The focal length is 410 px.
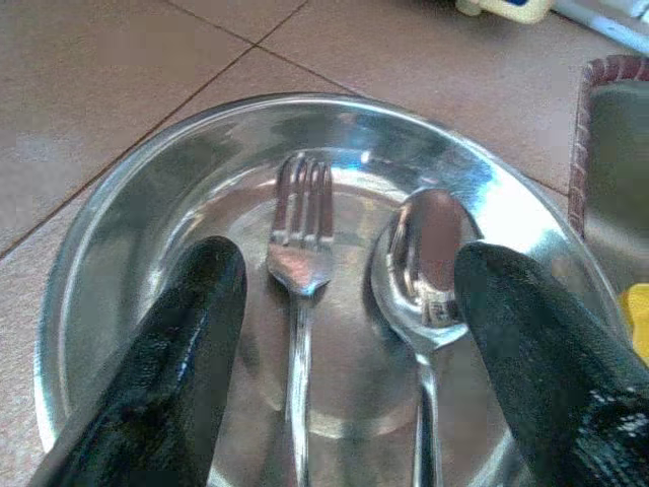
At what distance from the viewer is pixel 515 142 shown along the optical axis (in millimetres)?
227

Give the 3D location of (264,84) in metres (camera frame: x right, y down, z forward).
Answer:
(-0.032, -0.081, 0.205)

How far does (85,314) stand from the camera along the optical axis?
0.107 m

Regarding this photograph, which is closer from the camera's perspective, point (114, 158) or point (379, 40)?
point (114, 158)

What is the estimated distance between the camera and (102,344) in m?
0.110

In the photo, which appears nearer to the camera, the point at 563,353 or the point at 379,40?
the point at 563,353

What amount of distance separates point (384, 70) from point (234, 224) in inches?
5.56

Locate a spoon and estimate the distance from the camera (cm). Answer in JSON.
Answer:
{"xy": [426, 259], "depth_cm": 13.5}

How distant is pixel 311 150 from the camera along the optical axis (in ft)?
0.537

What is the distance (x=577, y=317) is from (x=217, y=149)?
4.74 inches

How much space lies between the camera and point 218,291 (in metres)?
0.080

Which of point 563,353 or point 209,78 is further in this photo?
point 209,78

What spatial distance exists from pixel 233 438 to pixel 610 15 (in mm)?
415

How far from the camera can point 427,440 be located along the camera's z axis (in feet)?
0.398

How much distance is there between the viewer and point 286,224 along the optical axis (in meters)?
0.147

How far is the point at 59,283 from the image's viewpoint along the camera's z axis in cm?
10.4

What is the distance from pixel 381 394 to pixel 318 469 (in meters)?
0.030

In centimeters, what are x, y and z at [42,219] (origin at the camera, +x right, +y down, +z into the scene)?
(-10.1, -0.9, 14.4)

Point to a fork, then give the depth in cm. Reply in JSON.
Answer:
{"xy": [301, 255], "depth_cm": 14.3}
